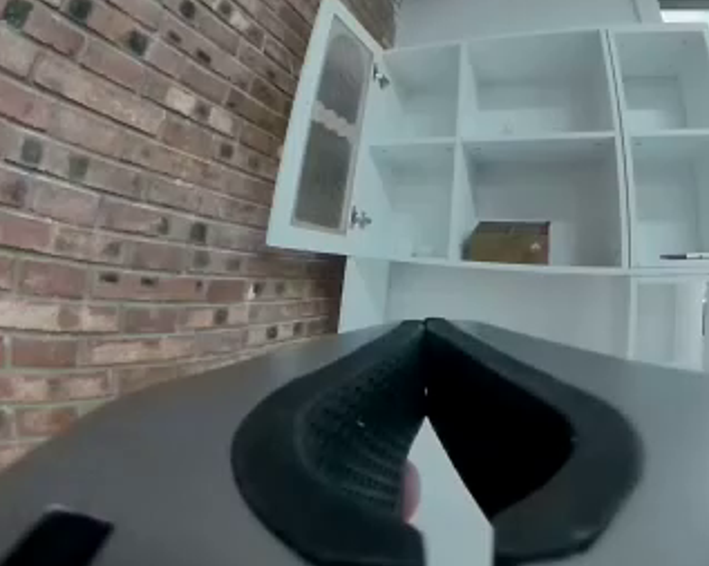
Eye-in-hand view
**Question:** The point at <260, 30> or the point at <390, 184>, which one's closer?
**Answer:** The point at <260, 30>.

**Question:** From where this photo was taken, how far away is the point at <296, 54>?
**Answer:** 29.9 inches.

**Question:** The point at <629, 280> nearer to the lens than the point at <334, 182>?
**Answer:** Yep.

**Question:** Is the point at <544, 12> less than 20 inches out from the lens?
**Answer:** Nope.

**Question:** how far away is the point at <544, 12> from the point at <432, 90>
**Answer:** 23.0 inches.

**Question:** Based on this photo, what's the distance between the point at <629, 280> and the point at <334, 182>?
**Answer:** 28.4 inches.

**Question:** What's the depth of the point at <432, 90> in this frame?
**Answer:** 39.8 inches.

